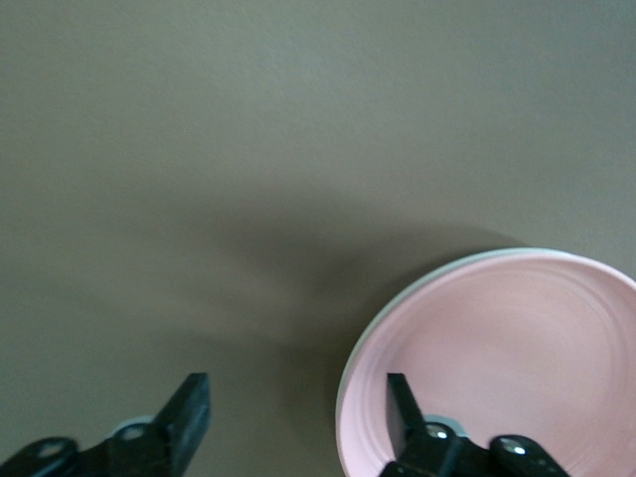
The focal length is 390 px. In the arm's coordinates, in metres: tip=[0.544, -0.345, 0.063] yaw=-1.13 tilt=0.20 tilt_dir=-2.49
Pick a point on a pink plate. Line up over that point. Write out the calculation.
Pink plate: pixel (513, 340)
Spot straight below the gripper: (298, 316)
Error right in the image ≈ 0.127 m
Error up in the image ≈ -0.015 m
Image right, in the arm's axes = (cos(yaw), sin(yaw)) = (cos(-1.13), sin(-1.13)) = (0.427, -0.904)
Image up, in the arm's axes = (-sin(yaw), cos(yaw)) = (0.904, 0.427)
Move = error right × image right + error up × image up = 0.127 × (0.427, -0.904) + (-0.015) × (0.904, 0.427) = (0.041, -0.121) m
New position = tip + move = (0.544, -0.345) + (0.041, -0.121) = (0.585, -0.466) m
Length of the move = √(0.041² + (-0.121)²) = 0.128 m
Already lined up (within 0.02 m)? 0.128 ≥ 0.02, so no
